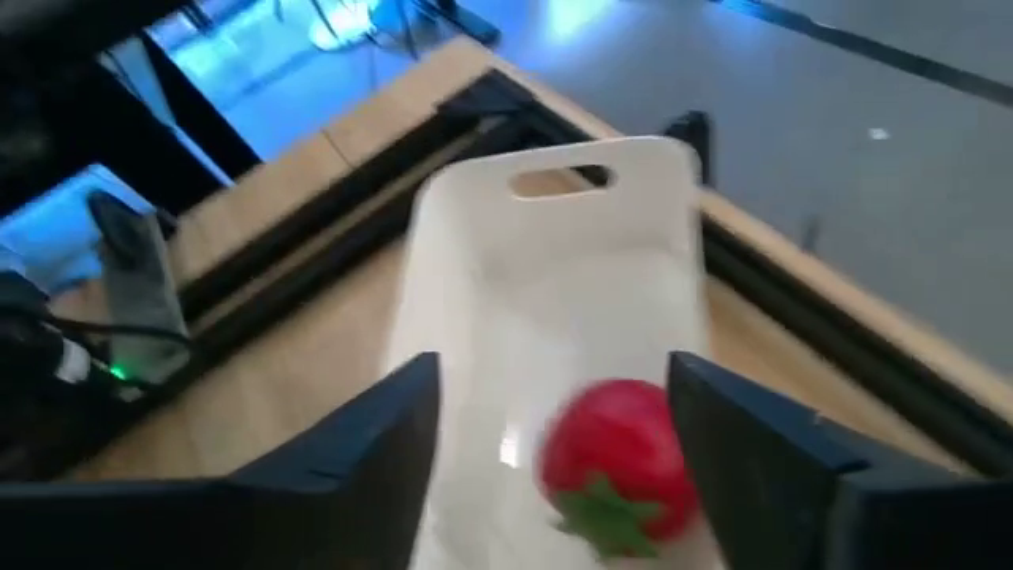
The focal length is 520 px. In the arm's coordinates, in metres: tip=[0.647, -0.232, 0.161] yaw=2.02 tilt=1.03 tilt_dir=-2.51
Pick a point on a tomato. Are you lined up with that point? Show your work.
Tomato: at (618, 485)
Spot straight below the gripper: (620, 488)
Offset right in the picture ≈ 0.000 m
Offset up in the picture ≈ 0.001 m
Picture right, in the arm's axes = (cos(yaw), sin(yaw)) = (cos(2.02), sin(2.02)) = (-0.434, 0.901)
Picture up, in the arm's axes = (-sin(yaw), cos(yaw)) = (-0.901, -0.434)
Move = offset right · picture right + offset up · picture up = 0.000 · (-0.434, 0.901) + 0.001 · (-0.901, -0.434) = (-0.001, 0.000) m
Goal = tip + move = (0.647, -0.232) + (-0.001, 0.000) = (0.646, -0.232) m
Distance to move = √((-0.001)² + 0.000²) = 0.001 m
Lined up (within 0.02 m)? 0.001 < 0.02, so yes
